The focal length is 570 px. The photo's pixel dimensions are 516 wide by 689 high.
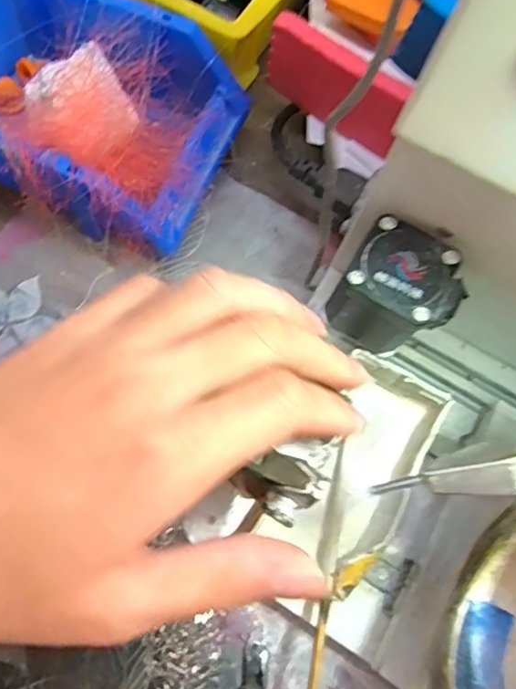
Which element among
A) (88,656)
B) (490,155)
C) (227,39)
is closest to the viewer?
(490,155)

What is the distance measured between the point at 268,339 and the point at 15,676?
0.236m

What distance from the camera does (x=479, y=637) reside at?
0.656ft

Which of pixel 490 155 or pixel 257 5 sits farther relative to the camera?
pixel 257 5

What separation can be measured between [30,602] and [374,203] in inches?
8.50

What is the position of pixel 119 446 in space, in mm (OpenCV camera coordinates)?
(-37, 26, 150)

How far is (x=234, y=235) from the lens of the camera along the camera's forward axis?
37.1 cm

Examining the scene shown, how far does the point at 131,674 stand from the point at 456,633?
0.565 ft

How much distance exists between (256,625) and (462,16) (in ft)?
0.944

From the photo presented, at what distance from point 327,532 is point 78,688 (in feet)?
0.483

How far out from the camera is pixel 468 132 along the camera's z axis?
0.158 metres

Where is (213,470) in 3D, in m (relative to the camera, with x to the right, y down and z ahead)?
(-0.012, 0.033, 0.156)

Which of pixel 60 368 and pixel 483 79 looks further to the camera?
pixel 60 368

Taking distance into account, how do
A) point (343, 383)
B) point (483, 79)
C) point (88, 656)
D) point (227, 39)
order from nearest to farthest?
point (483, 79) → point (343, 383) → point (88, 656) → point (227, 39)

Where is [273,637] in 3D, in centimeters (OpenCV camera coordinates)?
(0.7, 15.0, 30.8)

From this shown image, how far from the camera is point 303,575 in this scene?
6.48 inches

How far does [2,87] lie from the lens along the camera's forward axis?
1.184ft

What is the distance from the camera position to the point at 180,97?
1.075 ft

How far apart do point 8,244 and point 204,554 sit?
26.6cm

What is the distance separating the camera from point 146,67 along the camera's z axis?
12.49 inches

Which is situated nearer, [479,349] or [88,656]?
[88,656]

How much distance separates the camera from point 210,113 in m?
0.339

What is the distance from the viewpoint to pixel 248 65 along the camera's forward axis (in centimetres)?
39.5
